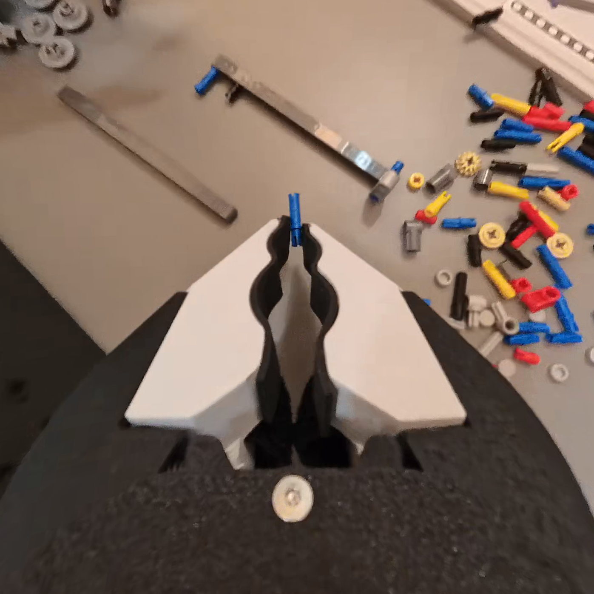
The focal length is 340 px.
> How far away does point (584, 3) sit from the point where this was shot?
roughly 17.7 cm
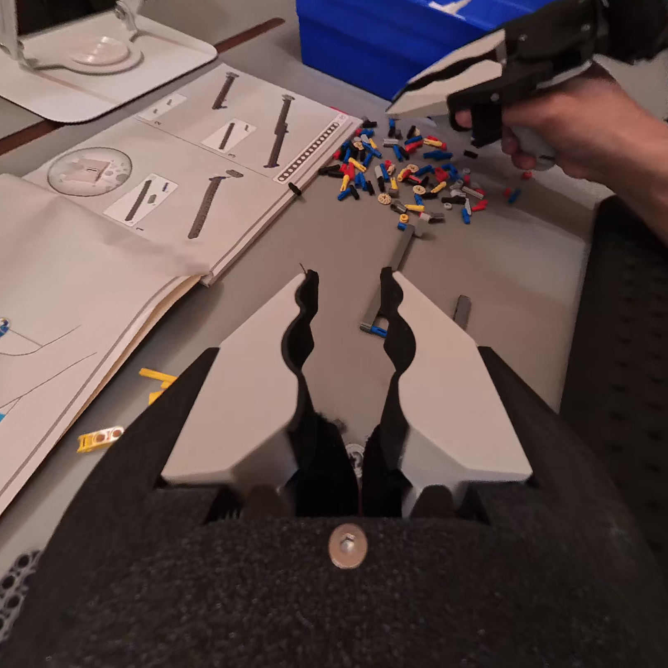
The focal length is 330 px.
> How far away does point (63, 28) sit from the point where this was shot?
roughly 40.2 cm
